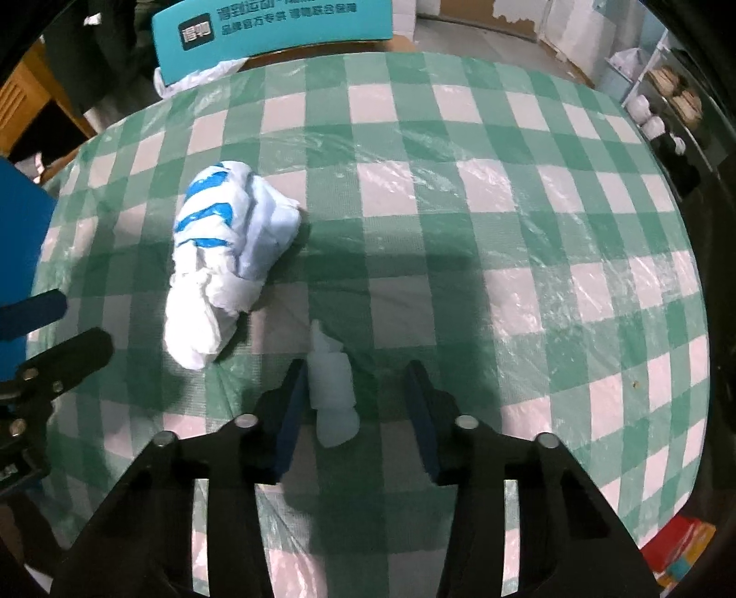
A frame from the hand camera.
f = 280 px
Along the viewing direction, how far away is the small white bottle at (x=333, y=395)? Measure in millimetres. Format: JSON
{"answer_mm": 116}
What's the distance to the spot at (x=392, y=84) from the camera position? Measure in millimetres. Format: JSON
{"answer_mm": 156}
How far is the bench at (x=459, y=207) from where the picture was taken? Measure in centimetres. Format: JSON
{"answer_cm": 14.4}
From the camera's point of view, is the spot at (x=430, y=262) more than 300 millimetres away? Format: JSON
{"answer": false}
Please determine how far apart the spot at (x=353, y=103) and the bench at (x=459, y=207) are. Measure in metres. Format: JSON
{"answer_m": 0.100}
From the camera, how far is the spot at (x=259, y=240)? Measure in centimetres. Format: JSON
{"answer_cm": 11.3}
